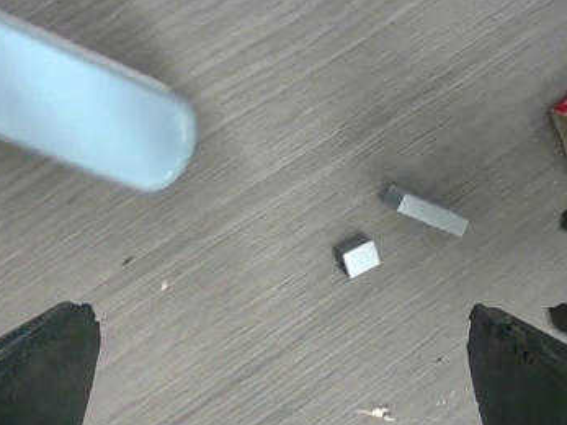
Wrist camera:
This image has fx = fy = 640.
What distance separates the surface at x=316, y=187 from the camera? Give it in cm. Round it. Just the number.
25

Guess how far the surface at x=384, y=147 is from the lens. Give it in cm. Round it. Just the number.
26

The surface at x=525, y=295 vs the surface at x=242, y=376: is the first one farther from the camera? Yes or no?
Yes.

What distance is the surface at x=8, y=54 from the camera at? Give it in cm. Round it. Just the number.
16

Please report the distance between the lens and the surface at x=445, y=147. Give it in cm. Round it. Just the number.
27

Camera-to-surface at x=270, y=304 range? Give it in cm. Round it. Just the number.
26

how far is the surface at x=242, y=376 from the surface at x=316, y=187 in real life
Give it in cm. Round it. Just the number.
9

